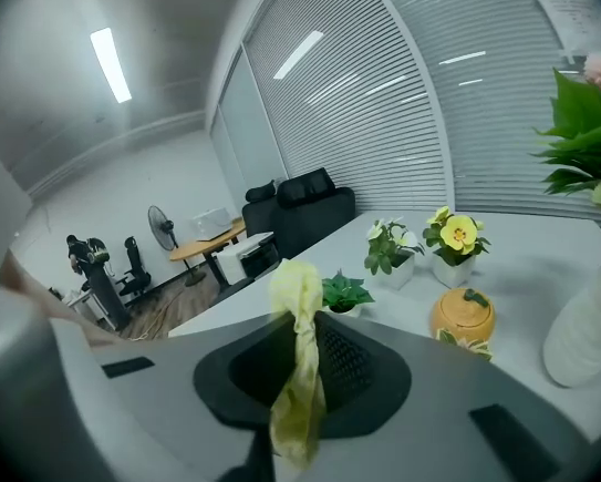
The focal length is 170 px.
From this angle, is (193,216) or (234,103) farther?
(193,216)

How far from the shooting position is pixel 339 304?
0.289m

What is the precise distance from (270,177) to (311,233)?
37.50 inches

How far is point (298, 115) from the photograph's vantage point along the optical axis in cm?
92.9

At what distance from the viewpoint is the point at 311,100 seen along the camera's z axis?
0.792 metres

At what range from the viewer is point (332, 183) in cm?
86.0

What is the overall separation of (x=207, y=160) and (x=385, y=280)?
3597mm

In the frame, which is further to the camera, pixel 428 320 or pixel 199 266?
pixel 199 266

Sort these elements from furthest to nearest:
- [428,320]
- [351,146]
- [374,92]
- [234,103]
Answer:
[234,103], [351,146], [374,92], [428,320]

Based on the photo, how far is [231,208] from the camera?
10.529ft

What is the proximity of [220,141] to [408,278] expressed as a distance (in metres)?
3.088

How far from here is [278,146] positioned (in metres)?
1.244

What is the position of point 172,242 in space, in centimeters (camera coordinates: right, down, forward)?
(-221.9, 4.9, 249.5)

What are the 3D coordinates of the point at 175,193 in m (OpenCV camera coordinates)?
(-2.301, -0.839, 2.581)

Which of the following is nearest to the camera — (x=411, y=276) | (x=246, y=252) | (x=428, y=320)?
(x=428, y=320)

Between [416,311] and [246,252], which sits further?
[246,252]

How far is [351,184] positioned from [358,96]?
1.499ft

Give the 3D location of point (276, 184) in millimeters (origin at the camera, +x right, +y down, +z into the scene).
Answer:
(-239, -547, 1556)

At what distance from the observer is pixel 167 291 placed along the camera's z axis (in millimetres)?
2460

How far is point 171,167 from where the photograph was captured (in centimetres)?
246.4

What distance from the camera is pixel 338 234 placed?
70.6cm

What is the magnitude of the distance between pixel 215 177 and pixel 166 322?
2.611 m

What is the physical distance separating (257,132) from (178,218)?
7.611 ft
